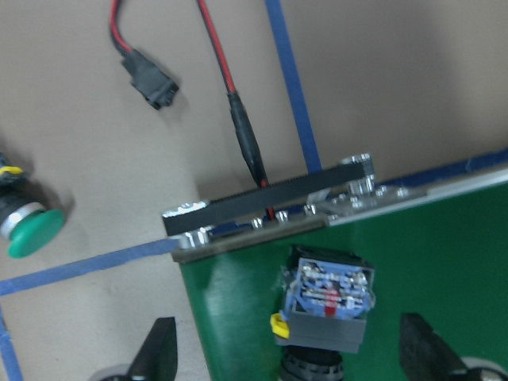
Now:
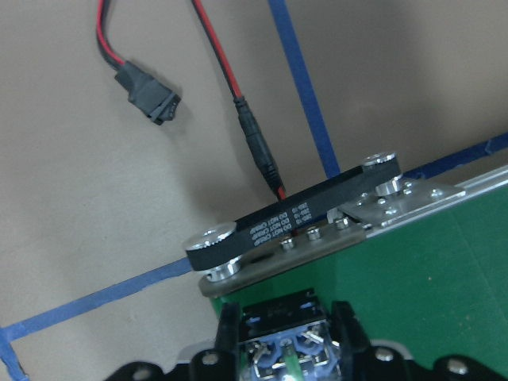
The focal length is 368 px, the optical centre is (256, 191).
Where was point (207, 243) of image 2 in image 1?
[181, 211]
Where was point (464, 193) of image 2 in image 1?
[428, 195]
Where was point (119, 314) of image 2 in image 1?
[100, 284]
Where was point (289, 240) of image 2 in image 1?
[259, 221]
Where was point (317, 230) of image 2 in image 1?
[286, 214]
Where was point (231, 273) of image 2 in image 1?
[201, 242]
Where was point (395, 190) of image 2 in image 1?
[368, 190]
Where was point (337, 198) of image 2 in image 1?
[311, 188]
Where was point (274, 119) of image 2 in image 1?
[264, 116]
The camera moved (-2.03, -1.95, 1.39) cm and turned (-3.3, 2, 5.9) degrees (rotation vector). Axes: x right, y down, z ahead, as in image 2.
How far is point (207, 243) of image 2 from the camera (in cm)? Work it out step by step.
In image 1: (181, 211)
Lens distortion: small
Corrected for the turn = (181, 211) rotated by (3.3, -2, -5.9) degrees = (169, 198)
Shift in y = 198 - 243 = -45 px
Pixels from centre = 198 - 191 = 7 px
Depth = (focal length * move down - pixels from centre * move ahead) / shift = (368 * (-1.95) - 7 * 1.39) / (-45) = (-717.6 - 9.73) / (-45) = -727.33 / (-45) = 16.2 cm
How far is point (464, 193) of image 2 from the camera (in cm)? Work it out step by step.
In image 1: (428, 195)
Lens distortion: small
Corrected for the turn = (428, 195) rotated by (3.3, -2, -5.9) degrees = (411, 157)
Shift in x = 411 - 464 = -53 px
Pixels from centre = 411 - 256 = 155 px
Depth = (focal length * move right - pixels from centre * move ahead) / shift = (368 * (-2.03) - 155 * 1.39) / (-53) = (-747.04 - 215.45) / (-53) = -962.49 / (-53) = 18.2 cm
